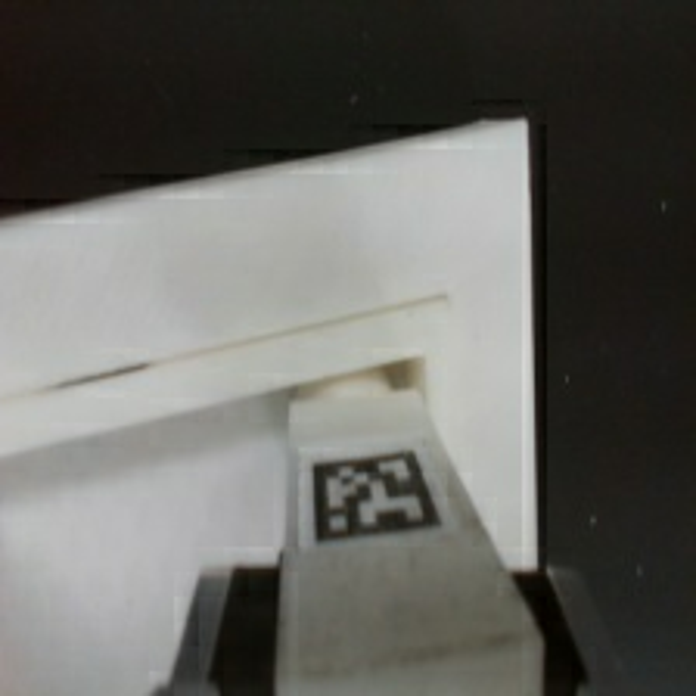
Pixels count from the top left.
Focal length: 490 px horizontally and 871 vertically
I'd like the distance from the camera to pixel x=97, y=234.
11 cm

I'd like the distance from the camera to pixel x=76, y=184.
13 cm

I'd like the distance from the camera to pixel x=132, y=187.
13 cm

I'd like the distance from the camera to pixel x=548, y=125.
14 cm

I'd like the distance from the camera to pixel x=160, y=368.
11 cm

I'd like the distance from the camera to pixel x=576, y=563.
16 cm

How far off is pixel x=302, y=225 from whoever took this picture?
11 cm

